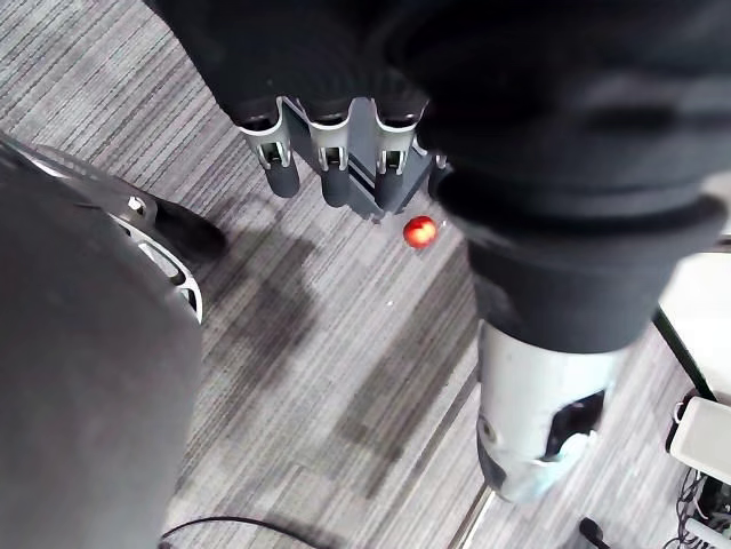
[request] What's the camera depth reading for the surface at [22, 281]? (Unit: m) Leave out the unit.
[reply] 0.107
[request] is the camera less than 1.8 metres away from the surface at [625, 366]
(Y/N)
[reply] Y
[request] Okay, the surface at [399, 326] versus the surface at [664, 339]: which one's closer to the camera?
[reply] surface at [399, 326]
[request] Quick one: the surface at [356, 384] or the surface at [53, 438], which is farther out from the camera?
[reply] surface at [356, 384]
[request] Tell me how far into the scene the surface at [501, 41] sits, measured from the camera. (Unit: m) Leave out the unit.
[reply] 0.049
